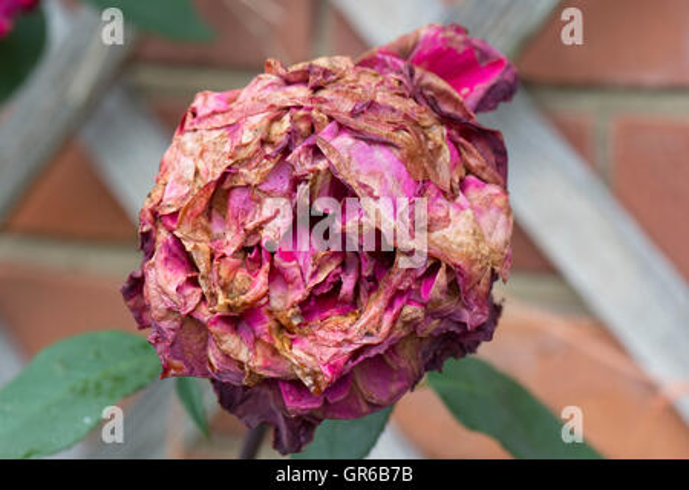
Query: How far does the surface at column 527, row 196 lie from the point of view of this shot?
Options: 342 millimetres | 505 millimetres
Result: 505 millimetres
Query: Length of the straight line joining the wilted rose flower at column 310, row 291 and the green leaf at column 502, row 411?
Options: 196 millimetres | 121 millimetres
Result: 121 millimetres
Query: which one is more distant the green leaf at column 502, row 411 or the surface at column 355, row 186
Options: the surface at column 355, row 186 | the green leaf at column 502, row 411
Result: the green leaf at column 502, row 411
